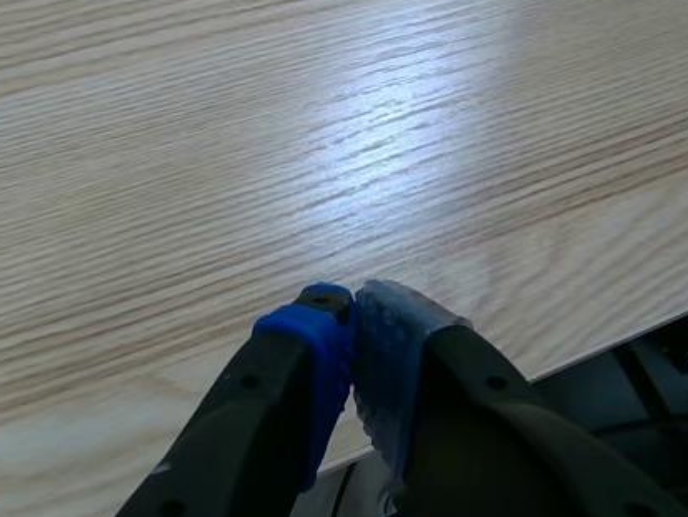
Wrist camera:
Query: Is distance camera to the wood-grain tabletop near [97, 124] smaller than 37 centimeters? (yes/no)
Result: yes
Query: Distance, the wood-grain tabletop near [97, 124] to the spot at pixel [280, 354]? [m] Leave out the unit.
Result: 0.105
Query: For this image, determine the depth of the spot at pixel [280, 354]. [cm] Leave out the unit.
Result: 9.6
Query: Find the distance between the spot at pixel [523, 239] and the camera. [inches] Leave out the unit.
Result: 7.0
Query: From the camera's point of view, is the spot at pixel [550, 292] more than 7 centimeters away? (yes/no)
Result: yes
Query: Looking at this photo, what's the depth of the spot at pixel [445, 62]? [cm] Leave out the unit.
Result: 19.9
